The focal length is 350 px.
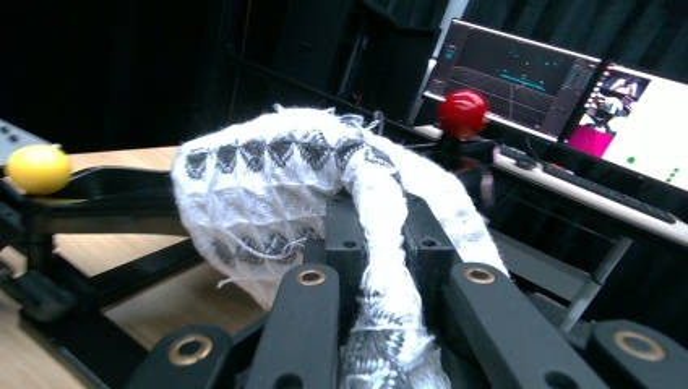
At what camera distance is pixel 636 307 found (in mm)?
1783

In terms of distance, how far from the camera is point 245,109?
149.5 centimetres

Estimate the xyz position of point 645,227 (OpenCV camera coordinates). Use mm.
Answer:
(852, 94, 989)

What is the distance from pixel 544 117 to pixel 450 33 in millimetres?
534

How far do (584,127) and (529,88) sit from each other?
26.3 centimetres

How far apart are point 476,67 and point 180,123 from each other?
50.19 inches

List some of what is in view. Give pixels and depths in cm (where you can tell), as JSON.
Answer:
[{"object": "red ball", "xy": [461, 114]}, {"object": "yellow ball", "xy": [36, 167], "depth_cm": 21.0}, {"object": "cloth", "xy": [278, 185], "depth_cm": 13.4}]

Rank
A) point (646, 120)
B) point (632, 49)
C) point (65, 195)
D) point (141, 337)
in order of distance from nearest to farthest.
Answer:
point (65, 195), point (141, 337), point (646, 120), point (632, 49)

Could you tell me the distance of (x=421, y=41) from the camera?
1722 millimetres

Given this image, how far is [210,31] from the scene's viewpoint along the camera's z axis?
1.354 meters

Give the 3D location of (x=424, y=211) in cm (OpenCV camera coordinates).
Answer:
(2.2, 0.5, 9.4)

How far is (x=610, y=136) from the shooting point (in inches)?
53.69

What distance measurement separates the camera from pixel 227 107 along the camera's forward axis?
1.495 m

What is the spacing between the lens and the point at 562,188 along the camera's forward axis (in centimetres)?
110.8

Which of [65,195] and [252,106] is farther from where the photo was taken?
[252,106]

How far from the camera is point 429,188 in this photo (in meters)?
0.118

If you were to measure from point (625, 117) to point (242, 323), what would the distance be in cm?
159.5

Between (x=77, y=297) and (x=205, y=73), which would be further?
(x=205, y=73)
